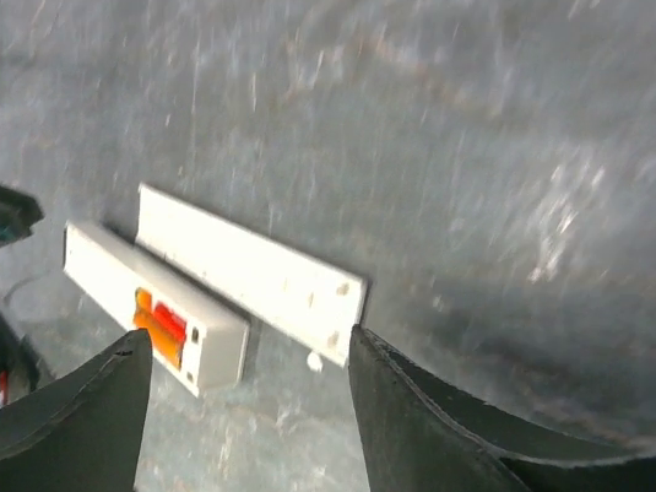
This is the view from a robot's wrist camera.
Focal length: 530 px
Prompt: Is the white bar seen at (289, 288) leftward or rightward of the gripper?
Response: Right

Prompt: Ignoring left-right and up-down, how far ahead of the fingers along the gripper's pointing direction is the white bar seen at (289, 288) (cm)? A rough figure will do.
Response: Roughly 4 centimeters

